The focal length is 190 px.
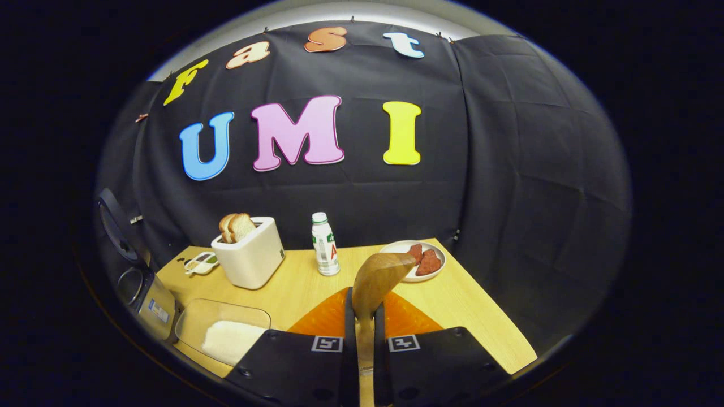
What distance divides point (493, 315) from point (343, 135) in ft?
2.681

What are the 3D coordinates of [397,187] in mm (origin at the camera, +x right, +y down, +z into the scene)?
(146, -102, 760)

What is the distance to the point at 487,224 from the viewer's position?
0.707 m

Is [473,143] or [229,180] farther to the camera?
[473,143]

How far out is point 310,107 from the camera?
0.600 m

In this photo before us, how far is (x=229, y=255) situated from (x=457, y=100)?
1.156 metres

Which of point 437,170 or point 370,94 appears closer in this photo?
point 370,94

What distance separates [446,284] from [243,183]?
836 millimetres

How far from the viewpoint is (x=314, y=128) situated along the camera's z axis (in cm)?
63.2

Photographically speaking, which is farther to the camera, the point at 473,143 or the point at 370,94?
the point at 473,143

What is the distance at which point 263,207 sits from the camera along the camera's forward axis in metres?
0.685

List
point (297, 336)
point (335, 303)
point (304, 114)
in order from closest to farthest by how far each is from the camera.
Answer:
point (297, 336) < point (335, 303) < point (304, 114)

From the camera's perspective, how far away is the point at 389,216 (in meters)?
0.794

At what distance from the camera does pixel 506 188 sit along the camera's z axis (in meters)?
0.602

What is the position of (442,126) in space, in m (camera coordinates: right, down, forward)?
(0.365, -0.433, 0.705)

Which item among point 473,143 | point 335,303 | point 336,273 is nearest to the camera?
point 335,303

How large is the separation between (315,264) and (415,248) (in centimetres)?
34.0

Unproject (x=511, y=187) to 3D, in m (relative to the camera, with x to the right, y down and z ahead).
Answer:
(0.633, -0.100, 0.578)

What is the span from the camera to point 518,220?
556mm

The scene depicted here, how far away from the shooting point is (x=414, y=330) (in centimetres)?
7.5

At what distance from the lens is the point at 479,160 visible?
2.323 ft

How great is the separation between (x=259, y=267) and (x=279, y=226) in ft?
1.050

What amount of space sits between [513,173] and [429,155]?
40.1cm
